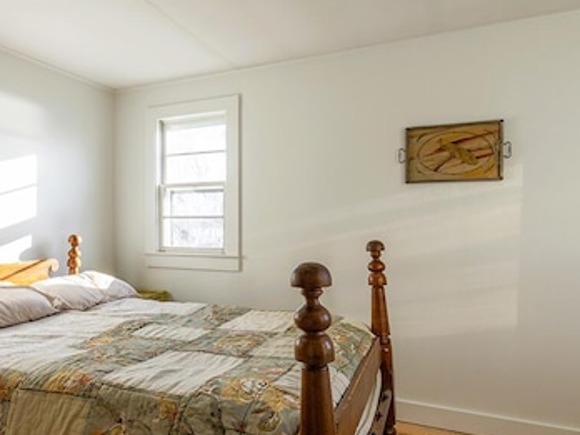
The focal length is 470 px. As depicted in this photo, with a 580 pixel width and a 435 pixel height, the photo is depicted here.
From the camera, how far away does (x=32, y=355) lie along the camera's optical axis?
5.82ft

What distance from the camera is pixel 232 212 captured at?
3.64 m

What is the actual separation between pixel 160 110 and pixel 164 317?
1968 mm

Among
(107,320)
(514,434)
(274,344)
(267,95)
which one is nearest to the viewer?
(274,344)

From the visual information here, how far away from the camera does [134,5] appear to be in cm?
252

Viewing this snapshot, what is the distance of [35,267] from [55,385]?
1.83 m

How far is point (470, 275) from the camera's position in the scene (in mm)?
3131

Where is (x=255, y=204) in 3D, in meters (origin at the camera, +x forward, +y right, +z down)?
(3.59, -0.28, -0.10)

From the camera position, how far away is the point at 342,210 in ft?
11.1

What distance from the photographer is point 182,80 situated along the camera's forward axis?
12.4 ft

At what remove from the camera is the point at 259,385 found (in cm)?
146

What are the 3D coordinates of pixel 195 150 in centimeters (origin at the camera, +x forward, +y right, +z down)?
(386, -80, -56)

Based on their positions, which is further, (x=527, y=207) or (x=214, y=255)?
(x=214, y=255)

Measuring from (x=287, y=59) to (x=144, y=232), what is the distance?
6.00ft

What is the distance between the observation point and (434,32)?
10.4 ft

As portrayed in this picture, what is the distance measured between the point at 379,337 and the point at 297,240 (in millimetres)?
1171

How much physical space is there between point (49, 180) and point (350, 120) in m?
2.25

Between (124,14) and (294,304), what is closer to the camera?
(124,14)

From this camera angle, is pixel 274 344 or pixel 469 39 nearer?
pixel 274 344

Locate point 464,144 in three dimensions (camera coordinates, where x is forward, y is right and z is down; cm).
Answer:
(312, 105, -45)

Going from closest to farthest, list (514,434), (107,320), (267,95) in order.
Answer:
1. (107,320)
2. (514,434)
3. (267,95)

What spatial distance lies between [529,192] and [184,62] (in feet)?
7.98

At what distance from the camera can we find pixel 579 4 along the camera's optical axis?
289 centimetres
